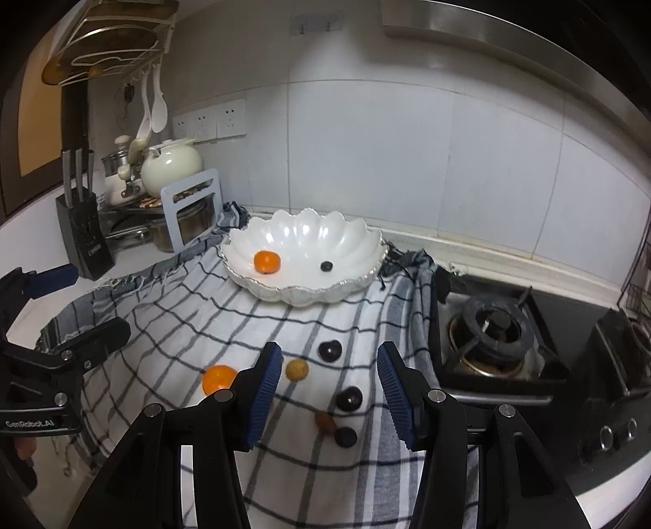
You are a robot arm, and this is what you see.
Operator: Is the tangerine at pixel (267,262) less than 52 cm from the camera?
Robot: Yes
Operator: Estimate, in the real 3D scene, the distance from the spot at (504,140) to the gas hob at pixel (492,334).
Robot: The spot at (504,140) and the gas hob at pixel (492,334) sit about 36.6 cm from each other.
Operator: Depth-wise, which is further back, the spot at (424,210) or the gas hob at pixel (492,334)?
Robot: In terms of distance to the camera, between the spot at (424,210) and the gas hob at pixel (492,334) the larger belongs to the spot at (424,210).
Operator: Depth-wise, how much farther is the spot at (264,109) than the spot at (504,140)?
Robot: Seen from the camera, the spot at (264,109) lies further off than the spot at (504,140) by about 10.1 cm.
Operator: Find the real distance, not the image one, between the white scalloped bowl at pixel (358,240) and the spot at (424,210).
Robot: The 3D distance between the white scalloped bowl at pixel (358,240) and the spot at (424,210) comes to 15.4 cm.
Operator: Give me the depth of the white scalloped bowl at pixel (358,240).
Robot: The white scalloped bowl at pixel (358,240) appears at a camera distance of 48.4 cm.
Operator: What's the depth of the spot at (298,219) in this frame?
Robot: The distance between the lens and the spot at (298,219) is 52.2 cm.
